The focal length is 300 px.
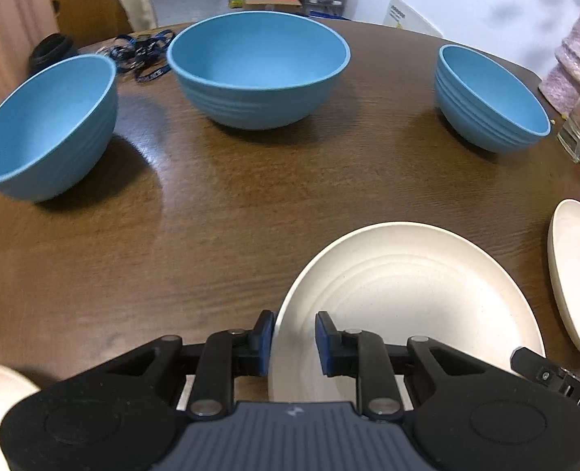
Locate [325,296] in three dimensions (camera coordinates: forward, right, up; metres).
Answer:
(0.174, 0.020, -0.035)

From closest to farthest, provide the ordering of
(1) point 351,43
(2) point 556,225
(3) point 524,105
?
(2) point 556,225 → (3) point 524,105 → (1) point 351,43

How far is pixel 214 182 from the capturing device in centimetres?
23.1

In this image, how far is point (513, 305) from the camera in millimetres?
177

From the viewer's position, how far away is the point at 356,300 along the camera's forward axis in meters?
0.18

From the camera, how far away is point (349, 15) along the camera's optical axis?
147.7 centimetres

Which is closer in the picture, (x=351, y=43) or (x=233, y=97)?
(x=233, y=97)

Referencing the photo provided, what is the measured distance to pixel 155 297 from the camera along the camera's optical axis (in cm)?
18.6

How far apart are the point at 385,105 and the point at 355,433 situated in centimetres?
32.1

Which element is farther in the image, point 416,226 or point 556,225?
point 556,225

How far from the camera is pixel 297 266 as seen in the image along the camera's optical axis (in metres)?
0.20

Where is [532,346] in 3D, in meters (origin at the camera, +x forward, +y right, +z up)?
(0.157, 0.176, -0.079)

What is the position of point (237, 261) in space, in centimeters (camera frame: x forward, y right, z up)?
(20.3, -3.5, -1.8)

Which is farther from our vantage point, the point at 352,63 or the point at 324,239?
the point at 352,63

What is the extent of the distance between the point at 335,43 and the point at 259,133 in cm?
11.0

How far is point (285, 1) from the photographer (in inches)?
51.16

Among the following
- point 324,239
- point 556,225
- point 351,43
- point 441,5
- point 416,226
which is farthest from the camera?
point 441,5

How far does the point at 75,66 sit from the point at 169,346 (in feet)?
0.92

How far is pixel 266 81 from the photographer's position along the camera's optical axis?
279 millimetres

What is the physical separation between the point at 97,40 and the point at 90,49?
0.480ft

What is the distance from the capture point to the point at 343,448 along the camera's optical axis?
0.05 meters

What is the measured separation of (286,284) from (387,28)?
0.47 meters

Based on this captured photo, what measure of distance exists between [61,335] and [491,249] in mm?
355
